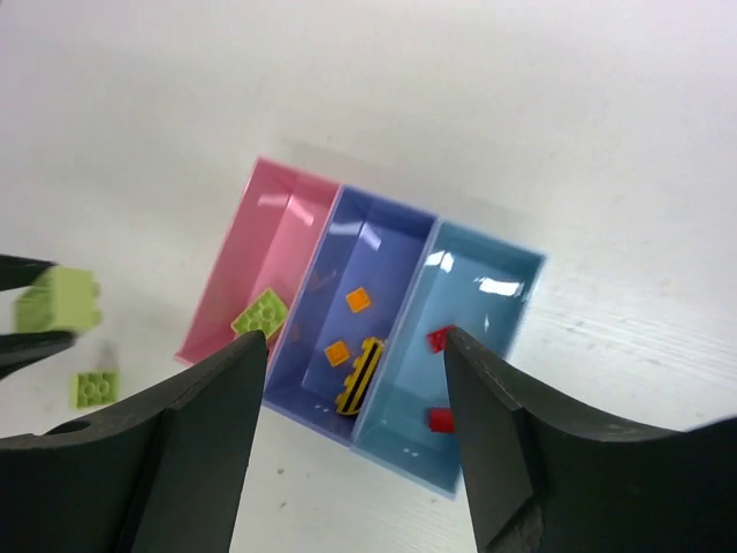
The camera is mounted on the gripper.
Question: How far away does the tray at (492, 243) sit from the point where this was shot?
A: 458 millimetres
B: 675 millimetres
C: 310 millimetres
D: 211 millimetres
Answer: C

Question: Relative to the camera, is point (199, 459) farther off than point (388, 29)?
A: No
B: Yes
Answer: A

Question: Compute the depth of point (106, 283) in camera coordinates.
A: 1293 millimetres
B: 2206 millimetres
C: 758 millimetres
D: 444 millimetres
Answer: D

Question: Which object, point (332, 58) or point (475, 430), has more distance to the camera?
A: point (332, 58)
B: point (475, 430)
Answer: A

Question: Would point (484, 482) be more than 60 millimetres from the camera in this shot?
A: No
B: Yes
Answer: B

